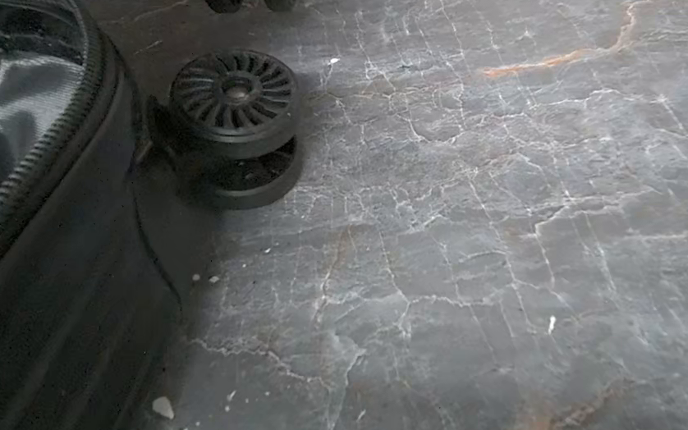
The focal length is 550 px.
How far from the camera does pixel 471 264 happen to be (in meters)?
0.21

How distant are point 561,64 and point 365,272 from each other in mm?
149

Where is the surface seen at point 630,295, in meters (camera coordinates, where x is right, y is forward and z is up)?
(0.105, 0.192, -0.027)

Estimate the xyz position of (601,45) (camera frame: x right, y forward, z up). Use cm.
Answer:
(13.9, 27.2, 8.5)

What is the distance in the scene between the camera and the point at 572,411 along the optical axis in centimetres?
17.5

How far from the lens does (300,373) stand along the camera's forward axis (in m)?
0.20

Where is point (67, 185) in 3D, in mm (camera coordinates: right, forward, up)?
(-64, 143, 8)

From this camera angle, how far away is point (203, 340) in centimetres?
21.7

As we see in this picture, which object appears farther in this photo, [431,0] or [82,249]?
[431,0]

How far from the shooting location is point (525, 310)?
0.648 ft

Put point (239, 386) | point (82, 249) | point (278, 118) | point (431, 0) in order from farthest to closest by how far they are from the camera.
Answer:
point (431, 0) → point (278, 118) → point (239, 386) → point (82, 249)

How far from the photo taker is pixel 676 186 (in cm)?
21.4

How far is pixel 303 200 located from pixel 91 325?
10.4cm

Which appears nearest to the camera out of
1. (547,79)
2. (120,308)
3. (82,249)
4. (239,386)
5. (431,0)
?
(82,249)

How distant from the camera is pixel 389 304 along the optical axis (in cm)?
21.0

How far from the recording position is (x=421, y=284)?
212mm

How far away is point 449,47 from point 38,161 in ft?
0.70

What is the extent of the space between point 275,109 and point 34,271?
0.364 ft

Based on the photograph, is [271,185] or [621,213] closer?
[621,213]

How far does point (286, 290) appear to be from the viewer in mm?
222

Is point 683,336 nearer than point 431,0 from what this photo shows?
Yes

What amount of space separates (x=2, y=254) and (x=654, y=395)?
18.2cm

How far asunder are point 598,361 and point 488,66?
153 millimetres
